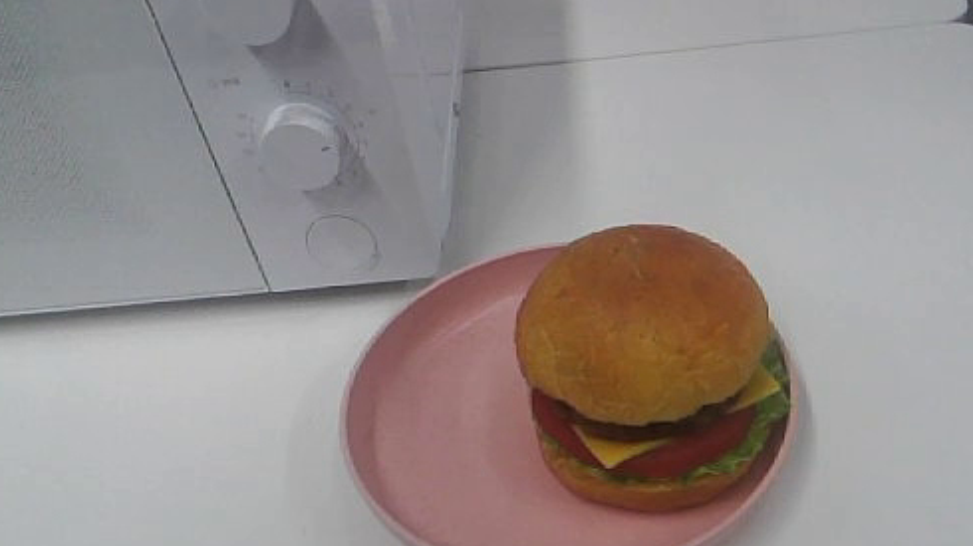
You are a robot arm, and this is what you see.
- Given the white microwave and the burger, return the one closer to the camera.
- the burger
- Does the round button located at (340, 241) stretch wider than 64 mm? Reply YES or NO.
- NO
- At what distance from the camera does the round button located at (340, 241) appear? No need to be exact.
- about 513 mm
- Can you tell how far the plate is from the camera? No need to be exact.
- about 450 mm
